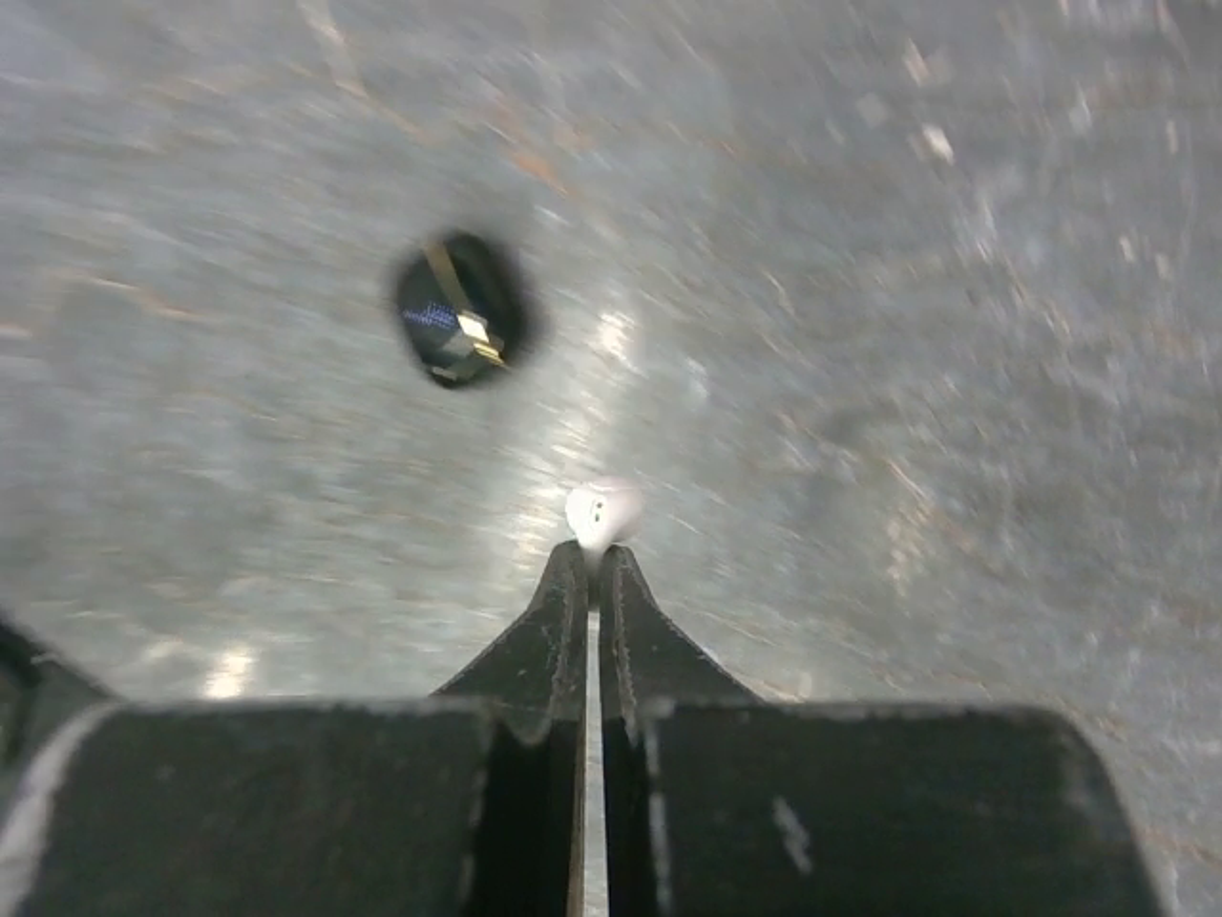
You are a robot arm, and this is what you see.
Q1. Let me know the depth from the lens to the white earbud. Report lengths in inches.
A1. 5.7 inches

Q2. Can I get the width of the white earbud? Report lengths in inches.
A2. 0.6 inches

